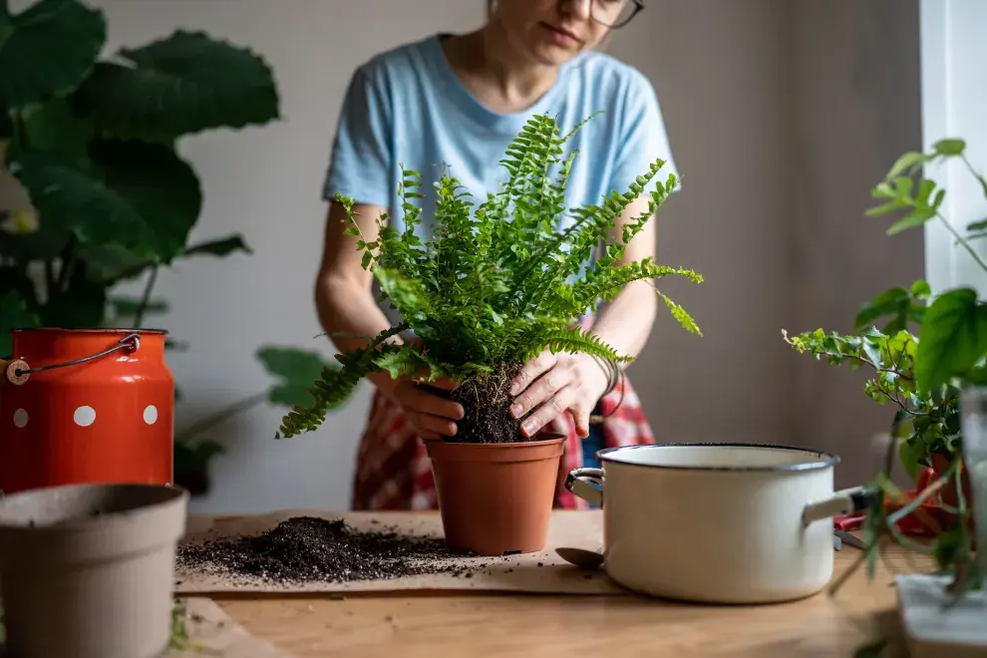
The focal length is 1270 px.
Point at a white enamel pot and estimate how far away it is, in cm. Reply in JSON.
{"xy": [718, 518], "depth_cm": 120.9}
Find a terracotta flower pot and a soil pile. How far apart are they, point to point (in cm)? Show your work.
Terracotta flower pot: at (495, 493), depth: about 140.8 cm
Soil pile: at (321, 554), depth: about 136.3 cm
Gap in the image plane: about 19.7 cm
Depth gap = 140.8 - 136.3 = 4.5 cm
Distance = sqrt(gap in the image plane^2 + depth gap^2) = sqrt(19.7^2 + 4.5^2) = 20.2 cm
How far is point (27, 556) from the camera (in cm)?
104.6
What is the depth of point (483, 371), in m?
1.41
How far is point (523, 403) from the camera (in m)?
1.45
